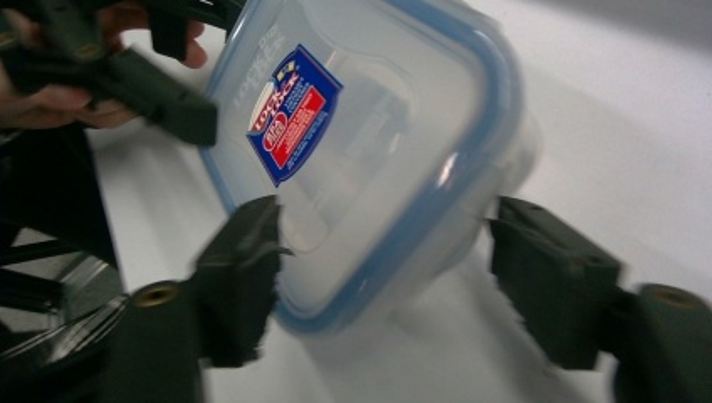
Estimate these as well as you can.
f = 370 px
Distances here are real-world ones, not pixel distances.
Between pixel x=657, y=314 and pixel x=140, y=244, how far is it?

Roughly 22.5 cm in a straight line.

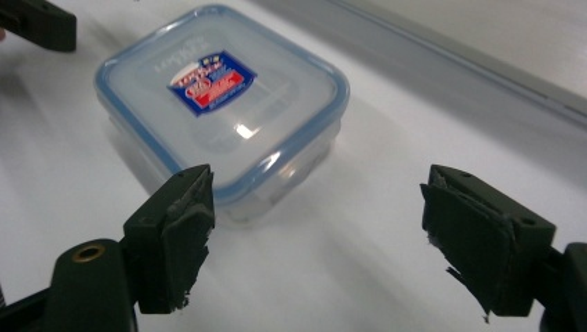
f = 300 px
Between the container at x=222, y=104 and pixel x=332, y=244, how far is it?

Roughly 8.9 cm in a straight line.

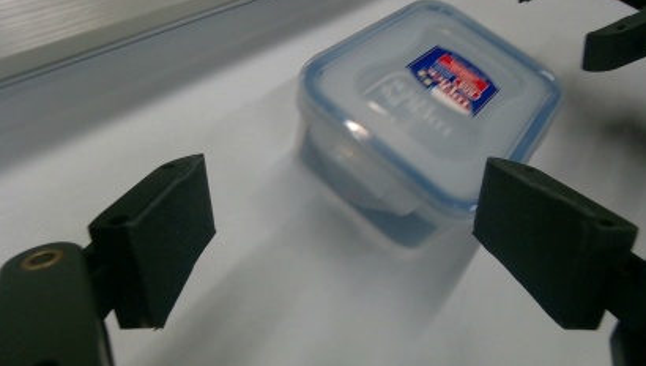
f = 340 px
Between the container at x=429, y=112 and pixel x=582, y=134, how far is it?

Roughly 18.7 cm in a straight line.

